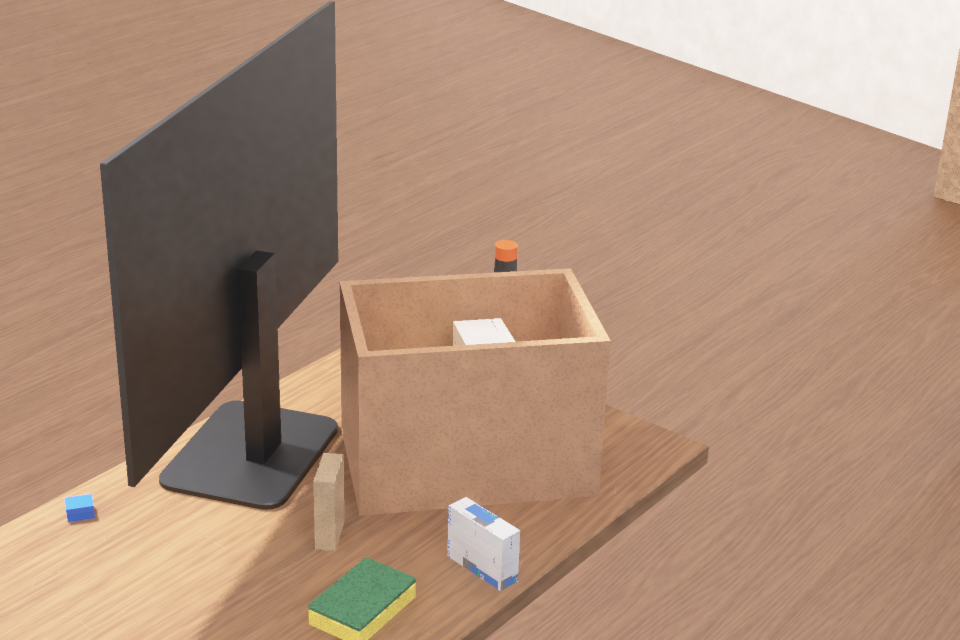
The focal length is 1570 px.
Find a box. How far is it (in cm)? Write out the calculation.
Pixel: (329, 501)
Endpoints: (328, 453), (329, 550)
Apparent span = √((329 - 328)² + (550 - 453)²) = 97 px
Real span ≈ 11.3 cm
Distance = focal length · real span / apparent span = 1570 · 11.3 / 97 = 182.9 cm
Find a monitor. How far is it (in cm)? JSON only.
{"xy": [225, 269], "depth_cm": 184.1}
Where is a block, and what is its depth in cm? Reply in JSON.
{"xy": [79, 507], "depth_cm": 187.9}
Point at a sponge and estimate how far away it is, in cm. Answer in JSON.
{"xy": [362, 601], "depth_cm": 171.8}
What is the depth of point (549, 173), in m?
4.81
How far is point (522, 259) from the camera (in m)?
4.26
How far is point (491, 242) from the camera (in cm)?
435.1
